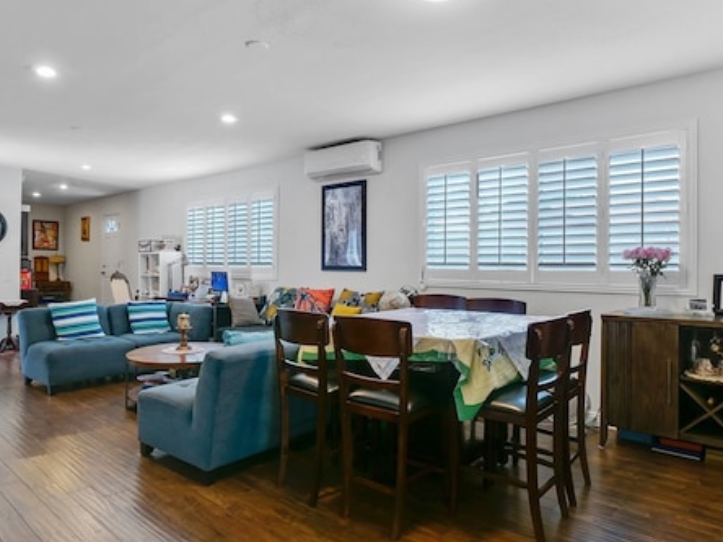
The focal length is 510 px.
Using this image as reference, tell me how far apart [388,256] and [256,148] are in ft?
6.79

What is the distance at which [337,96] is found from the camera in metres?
4.17

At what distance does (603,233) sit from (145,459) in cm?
360

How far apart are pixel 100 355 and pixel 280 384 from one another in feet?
10.7

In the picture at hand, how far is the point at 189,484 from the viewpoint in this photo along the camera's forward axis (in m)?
2.88

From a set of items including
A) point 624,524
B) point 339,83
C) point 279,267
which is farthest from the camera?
point 279,267

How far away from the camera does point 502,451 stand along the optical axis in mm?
2975

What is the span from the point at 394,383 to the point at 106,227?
30.8ft

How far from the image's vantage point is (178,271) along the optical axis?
818 cm

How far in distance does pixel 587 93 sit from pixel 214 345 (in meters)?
3.84

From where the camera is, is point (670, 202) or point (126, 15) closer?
point (126, 15)

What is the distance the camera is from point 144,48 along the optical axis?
3259mm

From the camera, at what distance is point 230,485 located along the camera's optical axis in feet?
9.40

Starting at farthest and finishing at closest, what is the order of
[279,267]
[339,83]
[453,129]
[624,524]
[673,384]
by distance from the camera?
[279,267]
[453,129]
[339,83]
[673,384]
[624,524]

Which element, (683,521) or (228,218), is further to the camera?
(228,218)

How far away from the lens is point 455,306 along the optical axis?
12.5 ft

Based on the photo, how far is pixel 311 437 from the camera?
140 inches

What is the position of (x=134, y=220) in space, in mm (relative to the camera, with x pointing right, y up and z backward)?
(-4079, 907, -9326)

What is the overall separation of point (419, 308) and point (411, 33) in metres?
1.91

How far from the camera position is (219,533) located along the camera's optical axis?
2.36 metres

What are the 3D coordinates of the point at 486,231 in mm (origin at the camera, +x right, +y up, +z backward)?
(1124, 351, -4610)

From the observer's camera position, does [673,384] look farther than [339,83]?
No

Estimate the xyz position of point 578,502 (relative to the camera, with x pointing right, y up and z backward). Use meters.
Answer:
(1.13, -1.20, -2.65)
